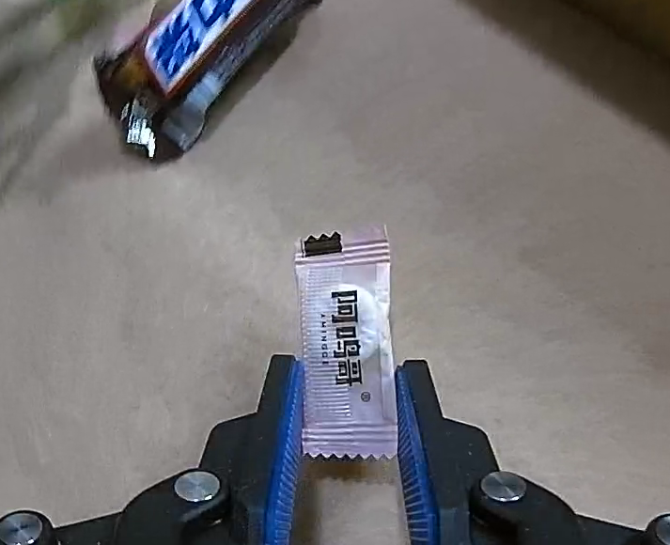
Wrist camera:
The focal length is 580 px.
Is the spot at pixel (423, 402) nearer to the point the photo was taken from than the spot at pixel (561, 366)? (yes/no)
yes

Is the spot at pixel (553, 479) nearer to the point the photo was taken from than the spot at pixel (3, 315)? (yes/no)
yes

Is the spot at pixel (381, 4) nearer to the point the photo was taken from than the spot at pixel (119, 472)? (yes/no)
no

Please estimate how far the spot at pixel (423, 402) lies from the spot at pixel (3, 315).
13.7 cm

